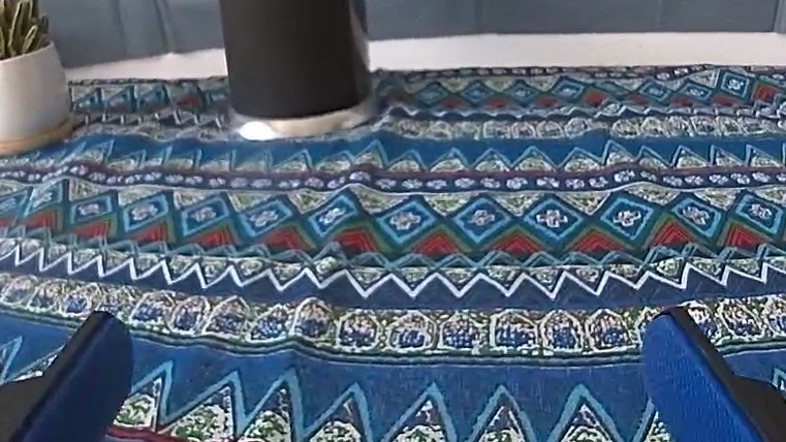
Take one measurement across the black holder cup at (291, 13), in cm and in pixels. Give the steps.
Real size ≈ 10.1 cm
Edges: (221, 20), (365, 7)
Apparent size = √((365 − 221)² + (20 − 7)²) = 145 px
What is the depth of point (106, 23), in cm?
69.9
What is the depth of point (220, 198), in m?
0.34
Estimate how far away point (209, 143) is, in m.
0.43
